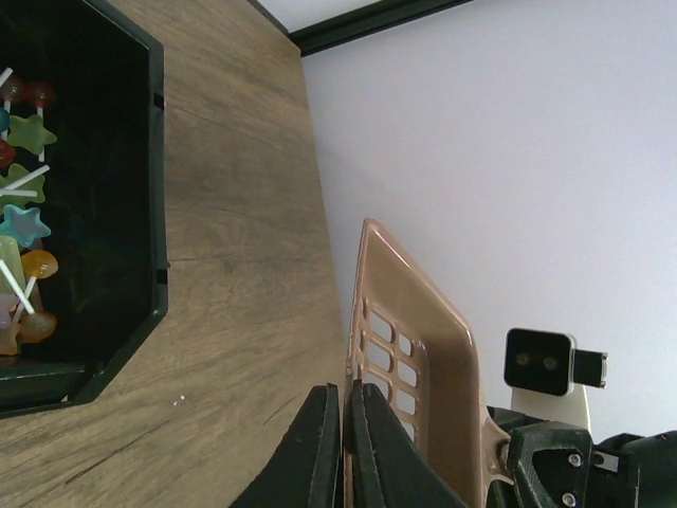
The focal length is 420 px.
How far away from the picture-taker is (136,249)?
0.195m

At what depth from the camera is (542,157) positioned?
1.816 feet

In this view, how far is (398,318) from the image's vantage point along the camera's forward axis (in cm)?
15.2

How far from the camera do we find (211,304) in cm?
34.1

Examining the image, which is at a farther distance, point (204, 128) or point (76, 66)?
point (204, 128)

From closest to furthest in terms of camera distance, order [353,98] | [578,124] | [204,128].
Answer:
1. [204,128]
2. [578,124]
3. [353,98]

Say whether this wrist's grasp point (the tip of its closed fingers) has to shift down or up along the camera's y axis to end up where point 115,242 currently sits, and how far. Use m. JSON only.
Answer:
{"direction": "up", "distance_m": 0.042}

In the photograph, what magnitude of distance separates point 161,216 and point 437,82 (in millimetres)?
510

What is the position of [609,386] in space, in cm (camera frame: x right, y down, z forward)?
(35.3, 17.1, 54.3)

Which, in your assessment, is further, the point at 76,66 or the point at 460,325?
the point at 76,66

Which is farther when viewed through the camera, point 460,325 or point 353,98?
point 353,98

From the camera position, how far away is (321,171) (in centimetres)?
66.1

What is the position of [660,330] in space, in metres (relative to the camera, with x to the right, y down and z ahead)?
(0.403, 0.093, 0.519)

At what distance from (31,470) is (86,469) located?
30 mm

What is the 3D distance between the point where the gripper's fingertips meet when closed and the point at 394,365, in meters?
0.052

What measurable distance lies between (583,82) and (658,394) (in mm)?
412

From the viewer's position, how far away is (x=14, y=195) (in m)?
0.196

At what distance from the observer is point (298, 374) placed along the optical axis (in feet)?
1.519

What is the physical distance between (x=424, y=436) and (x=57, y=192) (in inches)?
8.67

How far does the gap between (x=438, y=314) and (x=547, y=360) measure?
0.158 m

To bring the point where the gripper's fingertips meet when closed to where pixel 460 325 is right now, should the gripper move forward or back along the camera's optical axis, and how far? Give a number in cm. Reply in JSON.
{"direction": "forward", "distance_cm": 6.7}

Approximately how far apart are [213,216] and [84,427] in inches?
7.44

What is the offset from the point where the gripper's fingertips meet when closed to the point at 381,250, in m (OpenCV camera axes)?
(0.012, -0.037, 0.037)

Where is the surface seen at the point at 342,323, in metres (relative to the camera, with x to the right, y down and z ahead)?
(-0.001, 0.096, 0.608)

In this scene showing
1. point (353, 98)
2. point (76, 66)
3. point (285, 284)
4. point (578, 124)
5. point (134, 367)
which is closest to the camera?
point (76, 66)

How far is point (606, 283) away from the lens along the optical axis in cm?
53.7

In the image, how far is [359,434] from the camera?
68 millimetres
